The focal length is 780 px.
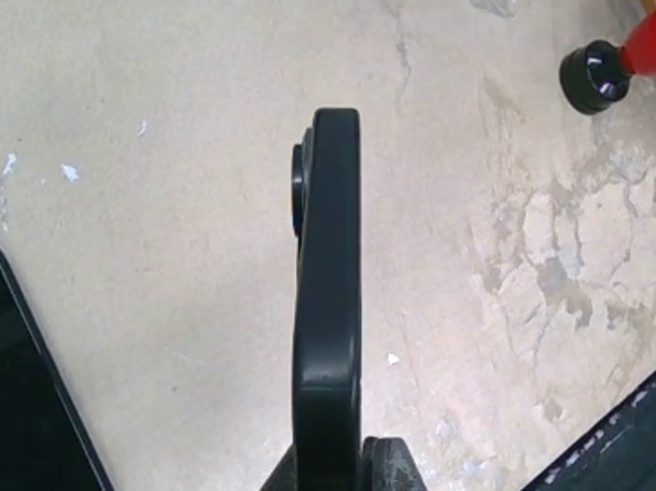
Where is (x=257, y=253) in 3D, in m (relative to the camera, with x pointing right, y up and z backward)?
(-0.030, -0.004, -0.349)

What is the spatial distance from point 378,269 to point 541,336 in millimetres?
110

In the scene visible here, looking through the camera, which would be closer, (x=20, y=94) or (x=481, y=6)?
(x=20, y=94)

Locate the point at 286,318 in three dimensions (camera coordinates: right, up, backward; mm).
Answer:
(-18, -33, -349)

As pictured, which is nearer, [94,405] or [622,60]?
[94,405]

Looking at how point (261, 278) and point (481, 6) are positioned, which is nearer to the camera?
point (261, 278)

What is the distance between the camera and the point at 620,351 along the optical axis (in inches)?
17.75

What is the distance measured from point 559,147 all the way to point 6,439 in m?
0.34

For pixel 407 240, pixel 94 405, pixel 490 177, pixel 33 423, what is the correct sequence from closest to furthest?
pixel 33 423 < pixel 94 405 < pixel 407 240 < pixel 490 177

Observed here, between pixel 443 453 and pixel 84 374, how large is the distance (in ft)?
0.57

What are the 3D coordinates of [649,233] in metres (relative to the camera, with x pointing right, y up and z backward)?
(0.208, 0.008, -0.488)

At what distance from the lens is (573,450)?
41.4 cm

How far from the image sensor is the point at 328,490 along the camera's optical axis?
0.09m

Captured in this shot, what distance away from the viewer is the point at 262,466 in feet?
1.07

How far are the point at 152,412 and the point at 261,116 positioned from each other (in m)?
0.14

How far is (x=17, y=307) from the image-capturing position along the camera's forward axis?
0.29m

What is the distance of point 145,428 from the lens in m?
0.31

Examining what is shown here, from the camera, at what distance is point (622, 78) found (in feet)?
1.53

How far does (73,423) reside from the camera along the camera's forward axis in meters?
0.29

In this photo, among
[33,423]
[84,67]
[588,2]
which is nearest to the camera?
[33,423]

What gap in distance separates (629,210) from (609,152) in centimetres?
3.9

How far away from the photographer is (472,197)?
0.42 metres

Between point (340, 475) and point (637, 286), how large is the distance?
1.395 feet
